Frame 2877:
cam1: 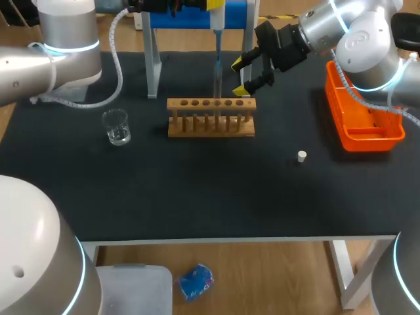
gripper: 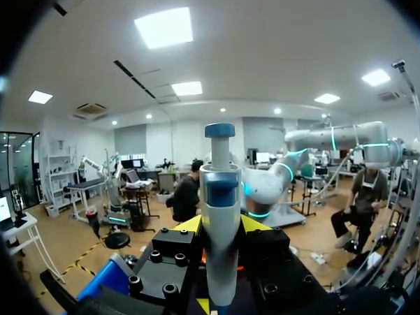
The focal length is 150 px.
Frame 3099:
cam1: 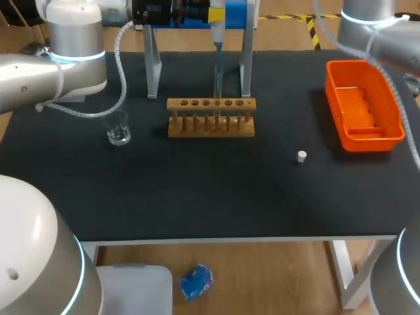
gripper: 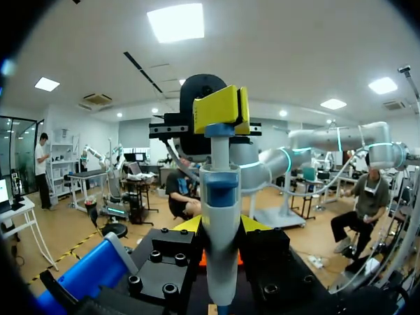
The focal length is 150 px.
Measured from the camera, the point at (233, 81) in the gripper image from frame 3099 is 2.76 m away.
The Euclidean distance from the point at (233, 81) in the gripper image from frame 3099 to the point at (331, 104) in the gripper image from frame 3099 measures 2.86 m.
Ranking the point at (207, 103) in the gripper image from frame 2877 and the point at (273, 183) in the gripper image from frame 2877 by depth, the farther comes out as the point at (207, 103) in the gripper image from frame 2877.
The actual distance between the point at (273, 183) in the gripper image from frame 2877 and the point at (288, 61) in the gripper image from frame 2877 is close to 2.43 m.
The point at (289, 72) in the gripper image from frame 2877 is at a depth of 2.11 m.
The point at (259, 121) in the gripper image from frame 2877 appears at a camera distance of 5.38 m.
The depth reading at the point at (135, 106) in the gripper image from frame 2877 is 3.55 m.
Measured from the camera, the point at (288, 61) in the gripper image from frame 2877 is 1.78 m away.
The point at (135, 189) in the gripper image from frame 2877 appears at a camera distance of 2.03 m.
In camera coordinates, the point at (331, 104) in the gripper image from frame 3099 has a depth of 2.88 m.
